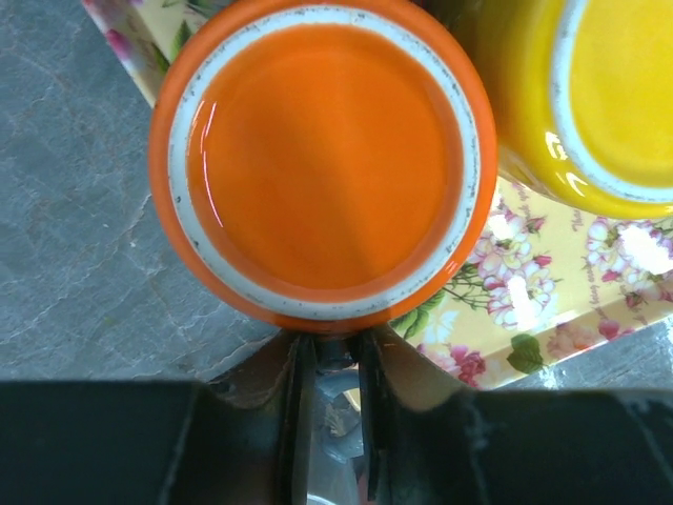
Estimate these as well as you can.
Query: Find the difference in distance from the camera, the spot at column 25, row 64 versus the orange mug at column 321, row 158. (in centimeters) Round it.
Result: Approx. 7 cm.
Query: Is the spot at column 552, row 307 more than 10 cm from where the picture was taken?
Result: Yes.
Query: When you look at this photo, can you tell me which of the two, the spot at column 221, row 265 or the spot at column 526, row 433, is positioned farther away from the camera that took it?
Result: The spot at column 221, row 265.
Query: Work out which of the spot at column 64, row 253 and the spot at column 414, row 476 is closer to the camera.
Result: The spot at column 414, row 476.
